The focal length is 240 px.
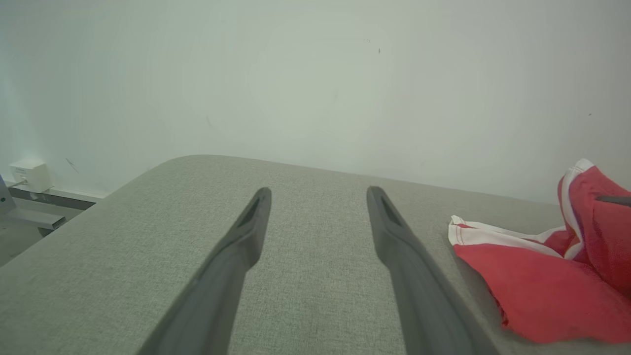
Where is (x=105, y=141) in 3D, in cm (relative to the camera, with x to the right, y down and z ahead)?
(-62.9, -13.9, 68.8)

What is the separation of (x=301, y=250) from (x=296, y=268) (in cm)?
2.7

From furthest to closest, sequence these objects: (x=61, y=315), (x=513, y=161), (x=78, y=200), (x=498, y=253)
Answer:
(x=78, y=200), (x=513, y=161), (x=498, y=253), (x=61, y=315)

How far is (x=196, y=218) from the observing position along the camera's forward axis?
308 mm

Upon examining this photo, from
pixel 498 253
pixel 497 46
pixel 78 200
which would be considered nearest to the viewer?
pixel 498 253

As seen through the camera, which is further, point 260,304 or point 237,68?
point 237,68

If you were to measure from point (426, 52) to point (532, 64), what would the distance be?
25.8cm

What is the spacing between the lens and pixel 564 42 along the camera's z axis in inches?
20.19

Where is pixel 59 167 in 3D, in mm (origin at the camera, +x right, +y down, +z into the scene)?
(-836, -66, 735)

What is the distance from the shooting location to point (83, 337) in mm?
174

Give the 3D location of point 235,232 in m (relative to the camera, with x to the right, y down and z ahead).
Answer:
(-0.028, 0.016, 0.082)

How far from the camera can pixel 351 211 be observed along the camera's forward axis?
0.353 m

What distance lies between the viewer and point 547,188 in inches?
26.06

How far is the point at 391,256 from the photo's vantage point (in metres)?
0.080

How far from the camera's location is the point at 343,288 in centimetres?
23.8

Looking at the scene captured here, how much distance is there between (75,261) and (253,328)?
0.205 metres

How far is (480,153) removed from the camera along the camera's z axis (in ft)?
2.085

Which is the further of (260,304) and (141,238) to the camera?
(141,238)

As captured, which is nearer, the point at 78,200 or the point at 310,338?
the point at 310,338

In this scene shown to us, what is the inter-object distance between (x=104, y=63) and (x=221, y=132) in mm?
347

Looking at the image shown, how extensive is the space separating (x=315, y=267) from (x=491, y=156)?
63.7 cm

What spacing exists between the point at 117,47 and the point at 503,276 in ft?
2.942

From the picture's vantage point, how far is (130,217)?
0.305 metres
